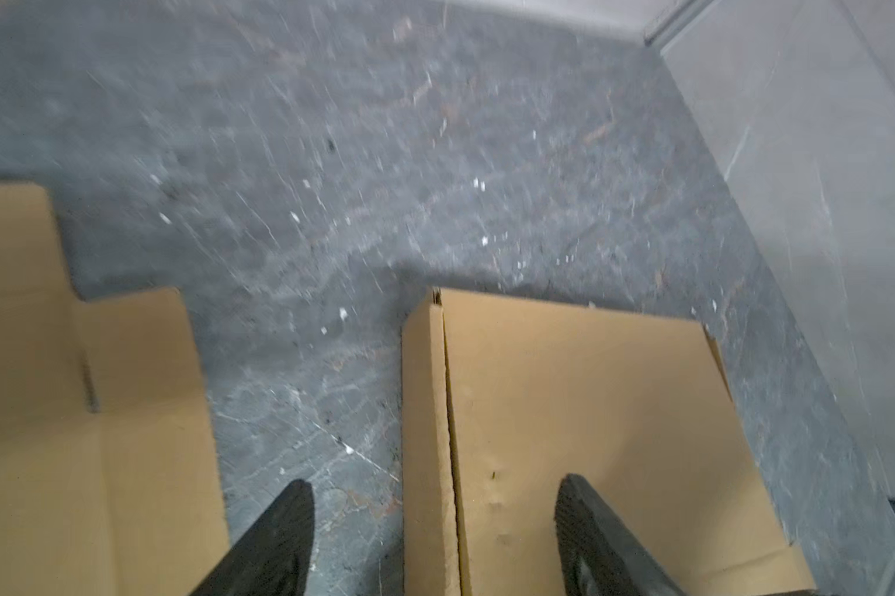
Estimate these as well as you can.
am I lined up on the cardboard located at (544, 390) to within 0.05 meters
Write 1 for yes and 0 for no. -> 0
